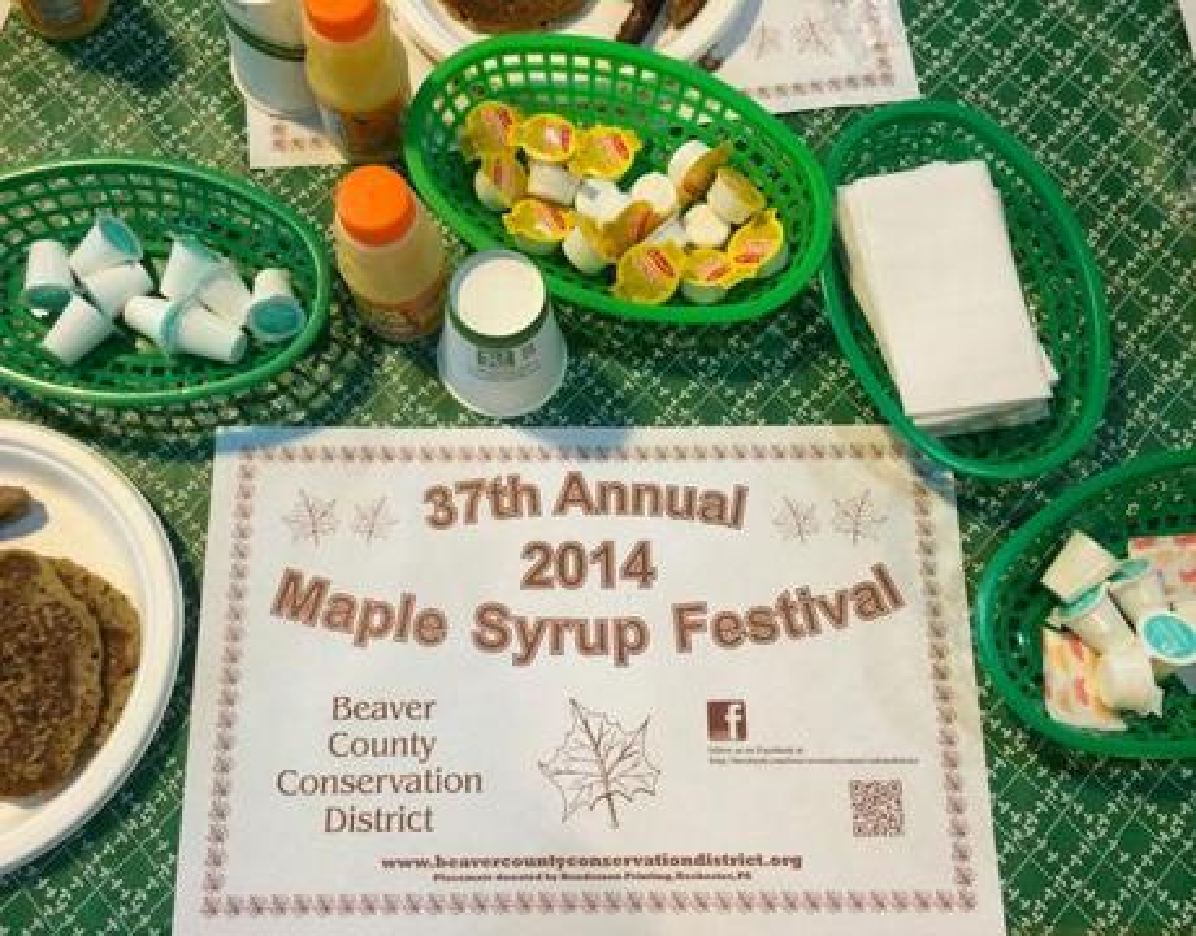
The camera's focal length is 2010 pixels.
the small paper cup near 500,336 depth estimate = 111.2 cm.
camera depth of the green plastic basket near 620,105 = 121.1 cm.
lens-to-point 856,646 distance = 114.1 cm.
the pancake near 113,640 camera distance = 112.1 cm.
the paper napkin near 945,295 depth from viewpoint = 116.4 cm.
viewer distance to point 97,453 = 115.7 cm.
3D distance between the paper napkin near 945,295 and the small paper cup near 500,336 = 26.2 cm.
